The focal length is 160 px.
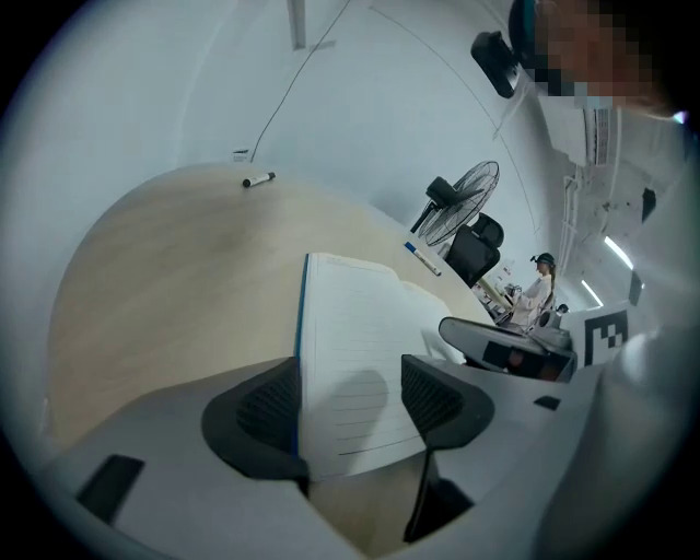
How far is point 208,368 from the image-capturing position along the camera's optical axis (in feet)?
0.25

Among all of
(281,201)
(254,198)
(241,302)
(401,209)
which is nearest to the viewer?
(241,302)

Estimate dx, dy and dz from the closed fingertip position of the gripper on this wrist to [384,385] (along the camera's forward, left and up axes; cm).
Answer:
(1.1, -2.1, -3.7)

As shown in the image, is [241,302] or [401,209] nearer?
[241,302]

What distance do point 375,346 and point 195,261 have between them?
0.19 m

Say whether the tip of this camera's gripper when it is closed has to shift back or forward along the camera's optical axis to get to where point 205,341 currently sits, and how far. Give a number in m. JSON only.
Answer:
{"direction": "back", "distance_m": 0.024}

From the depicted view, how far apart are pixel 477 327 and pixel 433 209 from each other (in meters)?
1.18

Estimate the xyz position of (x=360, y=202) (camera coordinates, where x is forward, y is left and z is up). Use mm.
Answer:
(695, -49, 331)

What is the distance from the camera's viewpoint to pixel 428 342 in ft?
0.62

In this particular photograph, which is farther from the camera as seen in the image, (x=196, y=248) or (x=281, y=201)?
(x=281, y=201)

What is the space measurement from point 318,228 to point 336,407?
267mm

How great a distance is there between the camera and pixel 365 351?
140 mm

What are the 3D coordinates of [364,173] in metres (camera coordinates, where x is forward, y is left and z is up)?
(1.273, -0.133, 0.891)

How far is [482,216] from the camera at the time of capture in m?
1.06

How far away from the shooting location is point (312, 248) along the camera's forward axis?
0.23 metres

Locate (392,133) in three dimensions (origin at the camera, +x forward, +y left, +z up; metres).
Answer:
(1.069, -0.348, 1.166)

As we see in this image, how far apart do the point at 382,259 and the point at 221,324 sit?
0.28 m

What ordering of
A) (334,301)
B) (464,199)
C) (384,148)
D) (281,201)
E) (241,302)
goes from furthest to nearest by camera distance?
(384,148) → (464,199) → (281,201) → (334,301) → (241,302)

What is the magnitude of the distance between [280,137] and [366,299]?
139.9cm

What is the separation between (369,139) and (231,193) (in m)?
1.32

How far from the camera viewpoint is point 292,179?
0.47 metres

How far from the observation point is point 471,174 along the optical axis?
2.876 feet

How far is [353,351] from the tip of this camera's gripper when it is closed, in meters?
0.03

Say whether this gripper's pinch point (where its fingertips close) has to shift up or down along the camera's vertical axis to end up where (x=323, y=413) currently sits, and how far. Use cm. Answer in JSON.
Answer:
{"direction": "down", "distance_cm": 3.4}

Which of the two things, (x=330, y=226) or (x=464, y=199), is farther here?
(x=464, y=199)

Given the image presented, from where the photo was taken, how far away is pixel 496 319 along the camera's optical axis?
193.5 cm

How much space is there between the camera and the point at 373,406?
0.340 feet
